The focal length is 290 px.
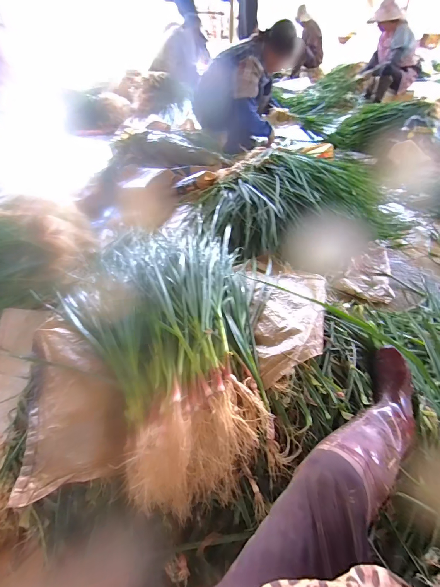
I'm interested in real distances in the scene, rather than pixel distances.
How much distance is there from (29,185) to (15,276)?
1269 mm

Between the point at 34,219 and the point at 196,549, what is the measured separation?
1.061 metres

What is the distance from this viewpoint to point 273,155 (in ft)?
4.124

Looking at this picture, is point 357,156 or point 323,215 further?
point 357,156

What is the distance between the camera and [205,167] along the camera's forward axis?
4.692ft

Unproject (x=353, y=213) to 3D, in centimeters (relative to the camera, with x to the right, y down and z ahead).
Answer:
(54.7, -33.0, 119.4)

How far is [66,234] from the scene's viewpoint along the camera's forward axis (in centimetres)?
106.2

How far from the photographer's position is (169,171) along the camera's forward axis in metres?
1.333

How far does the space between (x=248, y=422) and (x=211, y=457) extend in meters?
0.093

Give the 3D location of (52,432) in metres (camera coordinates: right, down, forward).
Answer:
(-0.333, 0.277, 0.577)

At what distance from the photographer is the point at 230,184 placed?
1.209 meters

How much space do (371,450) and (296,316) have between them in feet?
1.067

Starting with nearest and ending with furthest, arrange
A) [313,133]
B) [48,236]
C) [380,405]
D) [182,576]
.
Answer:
[182,576] → [380,405] → [48,236] → [313,133]

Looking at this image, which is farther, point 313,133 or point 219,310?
point 313,133

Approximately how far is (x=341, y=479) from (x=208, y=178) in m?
1.191

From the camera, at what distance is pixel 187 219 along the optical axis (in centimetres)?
116.1

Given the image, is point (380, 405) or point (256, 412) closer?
point (256, 412)

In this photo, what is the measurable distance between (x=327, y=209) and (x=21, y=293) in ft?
3.621

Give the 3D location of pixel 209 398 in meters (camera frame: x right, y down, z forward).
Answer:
(-0.020, 0.197, 0.548)

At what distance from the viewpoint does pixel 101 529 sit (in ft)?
1.776

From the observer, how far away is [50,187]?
1914 millimetres

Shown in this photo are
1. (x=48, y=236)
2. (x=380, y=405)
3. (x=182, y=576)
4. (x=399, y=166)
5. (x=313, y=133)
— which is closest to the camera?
(x=182, y=576)

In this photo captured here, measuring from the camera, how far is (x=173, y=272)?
0.736 m
